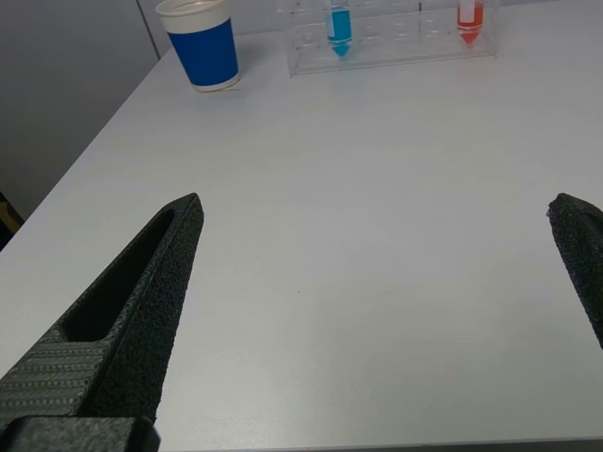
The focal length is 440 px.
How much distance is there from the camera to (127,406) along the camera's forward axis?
8.1 cm

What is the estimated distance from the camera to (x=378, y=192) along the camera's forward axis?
13.13 inches

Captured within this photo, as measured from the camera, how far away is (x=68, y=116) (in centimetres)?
81.8

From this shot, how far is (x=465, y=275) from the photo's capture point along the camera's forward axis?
26.2 centimetres

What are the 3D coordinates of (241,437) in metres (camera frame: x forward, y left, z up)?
(0.218, 0.028, -0.103)

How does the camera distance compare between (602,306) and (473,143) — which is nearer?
(602,306)

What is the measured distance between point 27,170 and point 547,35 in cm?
93.4

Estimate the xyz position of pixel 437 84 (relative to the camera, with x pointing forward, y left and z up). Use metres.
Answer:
(0.447, -0.142, 0.148)

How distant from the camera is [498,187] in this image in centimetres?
31.3

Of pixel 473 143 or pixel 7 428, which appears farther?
pixel 473 143

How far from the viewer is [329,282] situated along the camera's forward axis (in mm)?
278

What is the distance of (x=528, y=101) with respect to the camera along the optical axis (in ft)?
1.294

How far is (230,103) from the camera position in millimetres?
494

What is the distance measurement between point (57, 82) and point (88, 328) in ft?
2.705

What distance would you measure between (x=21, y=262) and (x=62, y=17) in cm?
50.8

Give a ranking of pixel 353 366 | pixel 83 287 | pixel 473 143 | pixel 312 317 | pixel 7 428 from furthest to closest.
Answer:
pixel 473 143
pixel 83 287
pixel 312 317
pixel 353 366
pixel 7 428

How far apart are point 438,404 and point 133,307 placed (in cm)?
17.4

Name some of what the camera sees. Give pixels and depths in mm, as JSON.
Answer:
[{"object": "blue tube", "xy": [339, 17], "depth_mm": 480}, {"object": "red tube", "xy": [469, 14], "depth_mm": 466}]
